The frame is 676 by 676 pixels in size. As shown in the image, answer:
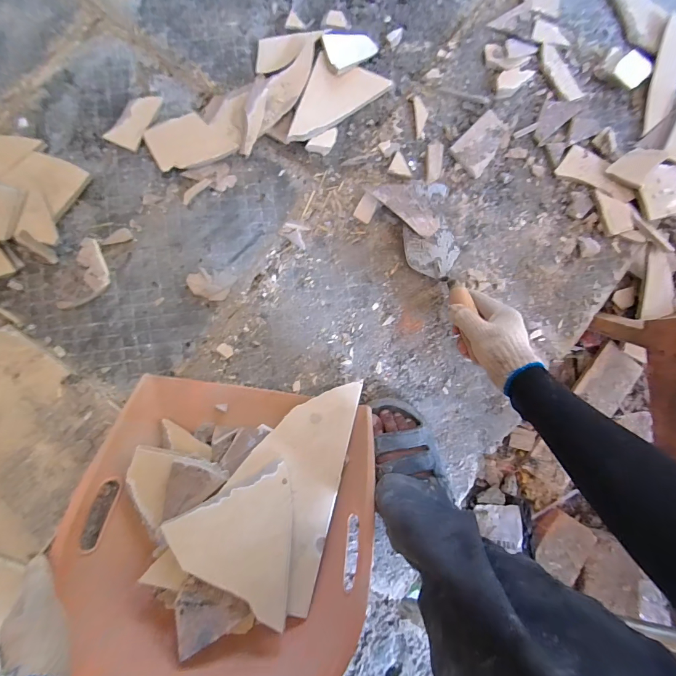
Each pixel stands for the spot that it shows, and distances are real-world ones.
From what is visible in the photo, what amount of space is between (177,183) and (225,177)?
7.9 cm

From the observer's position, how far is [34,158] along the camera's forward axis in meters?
0.55

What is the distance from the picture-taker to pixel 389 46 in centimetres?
61.0

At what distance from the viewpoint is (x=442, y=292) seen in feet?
1.94

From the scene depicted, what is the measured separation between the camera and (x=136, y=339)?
555mm

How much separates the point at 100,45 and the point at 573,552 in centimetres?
123.4

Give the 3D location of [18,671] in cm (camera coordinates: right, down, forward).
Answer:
(-32.3, 33.7, 34.6)

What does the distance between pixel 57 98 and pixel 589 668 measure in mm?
920

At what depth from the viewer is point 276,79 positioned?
0.56 metres

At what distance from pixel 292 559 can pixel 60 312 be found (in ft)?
1.71

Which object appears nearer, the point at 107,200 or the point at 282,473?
the point at 282,473

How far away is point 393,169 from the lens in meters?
0.59

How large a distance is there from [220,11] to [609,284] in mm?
839

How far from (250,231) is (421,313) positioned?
0.32 m

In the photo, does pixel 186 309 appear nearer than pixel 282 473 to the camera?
No

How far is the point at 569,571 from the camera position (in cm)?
63.0

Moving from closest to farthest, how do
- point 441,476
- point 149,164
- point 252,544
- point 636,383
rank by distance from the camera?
1. point 252,544
2. point 441,476
3. point 149,164
4. point 636,383

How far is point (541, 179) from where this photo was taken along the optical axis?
61.3 cm

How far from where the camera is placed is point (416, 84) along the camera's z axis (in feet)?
2.00

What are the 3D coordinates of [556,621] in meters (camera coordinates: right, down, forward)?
(0.144, 0.187, 0.227)

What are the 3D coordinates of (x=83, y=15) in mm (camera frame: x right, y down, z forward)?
(-435, -550, 586)

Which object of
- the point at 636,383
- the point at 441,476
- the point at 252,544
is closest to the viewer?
the point at 252,544
